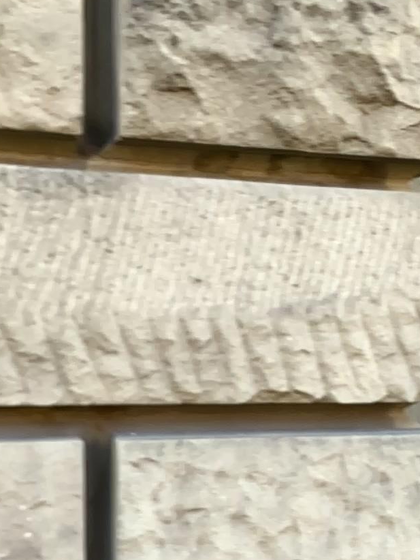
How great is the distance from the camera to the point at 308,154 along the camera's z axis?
7.32ft

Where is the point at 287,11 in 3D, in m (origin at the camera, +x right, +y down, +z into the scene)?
(0.15, -0.52, 2.17)

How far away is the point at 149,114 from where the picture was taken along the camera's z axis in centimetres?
213

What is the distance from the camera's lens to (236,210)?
2.16 m

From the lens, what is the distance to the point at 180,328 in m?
2.12

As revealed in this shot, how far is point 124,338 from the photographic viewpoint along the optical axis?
2090 mm

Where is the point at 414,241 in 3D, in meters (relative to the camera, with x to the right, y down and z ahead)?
(0.42, -0.08, 2.25)

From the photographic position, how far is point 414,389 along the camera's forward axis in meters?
2.23

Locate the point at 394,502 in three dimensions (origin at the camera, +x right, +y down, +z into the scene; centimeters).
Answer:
(38, 46, 220)

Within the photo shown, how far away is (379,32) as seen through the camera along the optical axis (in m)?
2.22

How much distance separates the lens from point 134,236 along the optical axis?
211 centimetres

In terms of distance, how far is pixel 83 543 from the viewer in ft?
6.81
